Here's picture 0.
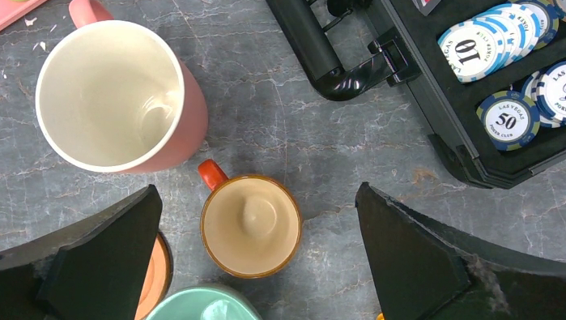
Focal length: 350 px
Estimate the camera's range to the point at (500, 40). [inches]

9.2 inches

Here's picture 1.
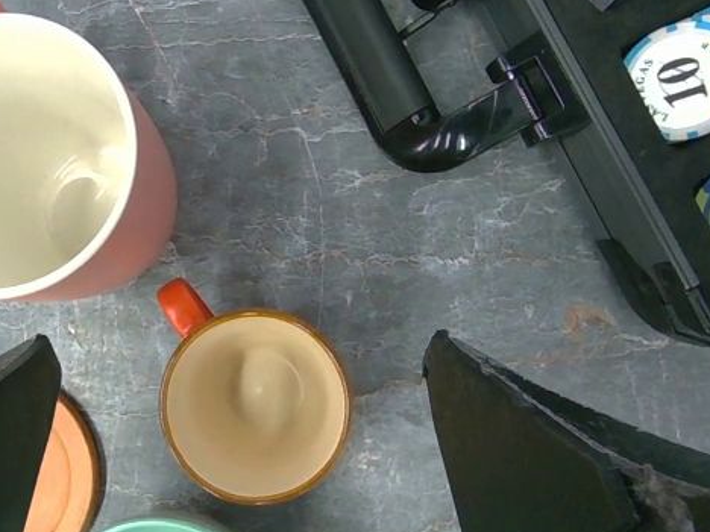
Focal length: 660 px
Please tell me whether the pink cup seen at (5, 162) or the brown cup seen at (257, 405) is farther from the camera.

The brown cup

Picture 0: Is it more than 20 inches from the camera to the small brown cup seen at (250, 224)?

No

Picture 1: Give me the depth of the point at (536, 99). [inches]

9.4 inches

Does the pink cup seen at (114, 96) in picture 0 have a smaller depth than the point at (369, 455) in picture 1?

Yes

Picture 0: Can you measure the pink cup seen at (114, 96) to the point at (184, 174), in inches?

3.1 inches

